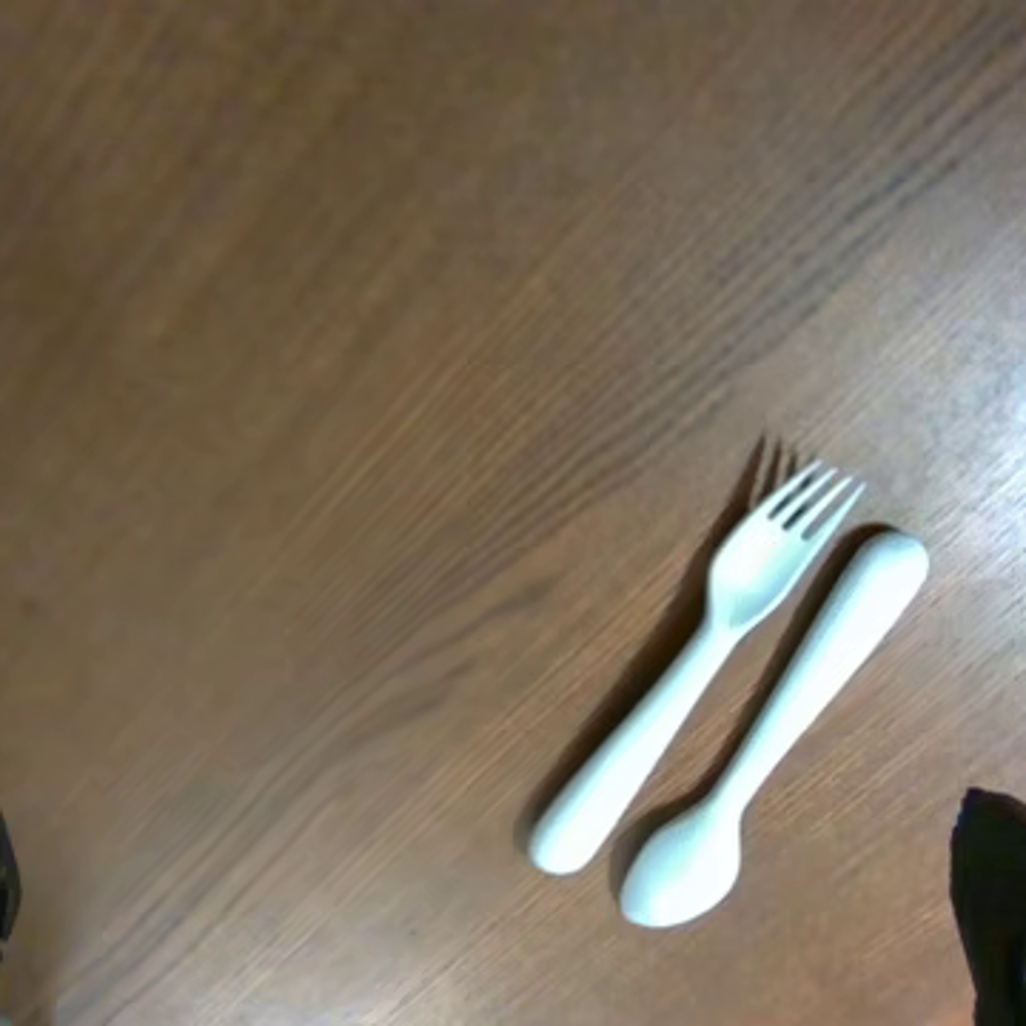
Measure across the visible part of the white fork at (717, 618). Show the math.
Physical span ≈ 15.6 cm
Edges: (537, 862), (829, 468)
Apparent span = √((829 - 537)² + (862 - 468)²) = 490 px
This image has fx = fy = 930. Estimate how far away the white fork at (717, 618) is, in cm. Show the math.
Depth = focal length · physical span / apparent span = 930 · 15.6 / 490 = 29.6 cm
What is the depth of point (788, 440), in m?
0.265
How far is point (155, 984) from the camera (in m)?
0.334
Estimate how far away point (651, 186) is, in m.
0.243
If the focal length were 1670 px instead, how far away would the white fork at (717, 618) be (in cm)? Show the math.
Depth = focal length · physical span / apparent span = 1670 · 15.6 / 490 = 53.2 cm
